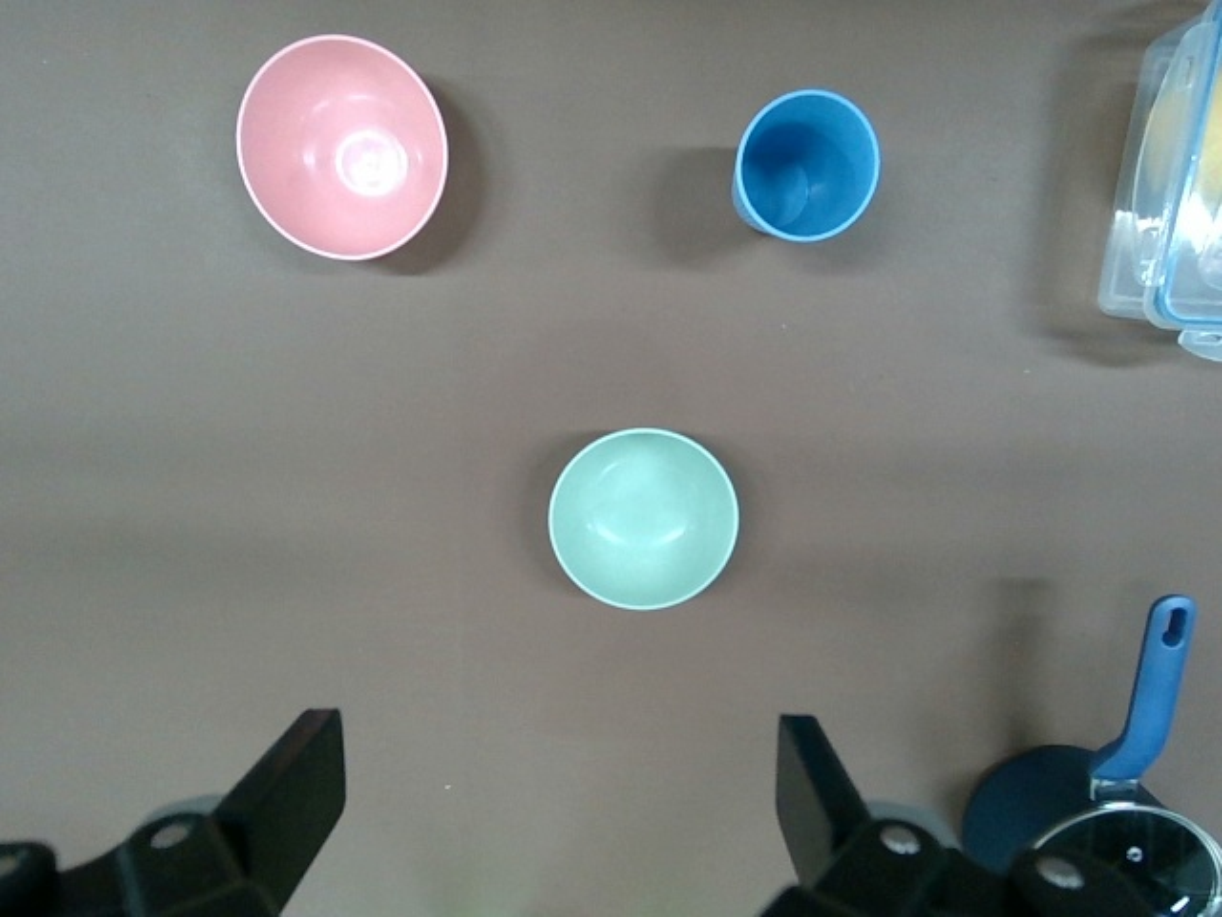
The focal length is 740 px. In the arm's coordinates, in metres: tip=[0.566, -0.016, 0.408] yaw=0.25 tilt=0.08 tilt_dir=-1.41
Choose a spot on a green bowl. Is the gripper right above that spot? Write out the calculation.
Green bowl: at (642, 514)
Going straight down, the gripper lands at: (599, 443)
Offset right in the picture: about 0.032 m
Offset up in the picture: about -0.064 m
Picture right, in the arm's axes = (cos(yaw), sin(yaw)) = (cos(0.25), sin(0.25)) = (0.969, 0.247)
Picture up, in the arm's axes = (-sin(yaw), cos(yaw)) = (-0.247, 0.969)
Move = offset right * picture right + offset up * picture up = 0.032 * (0.969, 0.247) + (-0.064) * (-0.247, 0.969) = (0.047, -0.054) m
New position = tip + move = (0.566, -0.016) + (0.047, -0.054) = (0.613, -0.070) m
Distance to move = sqrt(0.047^2 + (-0.054)^2) = 0.072 m
Lined up (within 0.02 m)? 0.072 >= 0.02, so no
